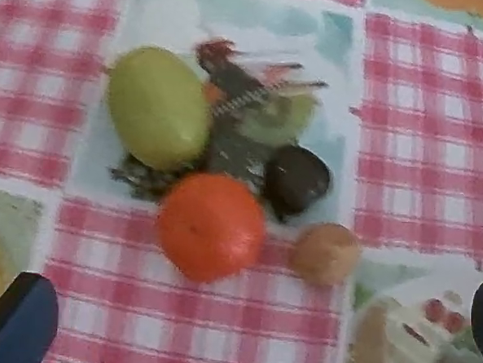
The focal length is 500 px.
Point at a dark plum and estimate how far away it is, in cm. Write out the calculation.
Position in the image: (299, 180)
Opposite edges: (270, 154), (313, 205)
Size in pixels = sqrt((313 - 270)^2 + (205 - 154)^2) = 67 px
Physical size ≈ 2.6 cm
Depth = focal length * physical size / size in pixels = 500 * 2.6 / 67 = 19.4 cm
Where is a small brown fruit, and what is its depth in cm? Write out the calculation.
Position in the image: (326, 251)
Opposite edges: (304, 281), (346, 228)
Size in pixels = sqrt((346 - 304)^2 + (281 - 228)^2) = 68 px
Physical size ≈ 2.5 cm
Depth = focal length * physical size / size in pixels = 500 * 2.5 / 68 = 18.4 cm
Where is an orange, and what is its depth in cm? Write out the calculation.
Position in the image: (212, 225)
Opposite edges: (179, 181), (241, 271)
Size in pixels = sqrt((241 - 179)^2 + (271 - 181)^2) = 109 px
Physical size ≈ 3.8 cm
Depth = focal length * physical size / size in pixels = 500 * 3.8 / 109 = 17.4 cm
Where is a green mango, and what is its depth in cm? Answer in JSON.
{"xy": [159, 107], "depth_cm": 18.2}
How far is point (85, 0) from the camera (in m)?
0.239
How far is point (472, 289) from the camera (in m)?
0.195
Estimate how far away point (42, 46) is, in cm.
22.6
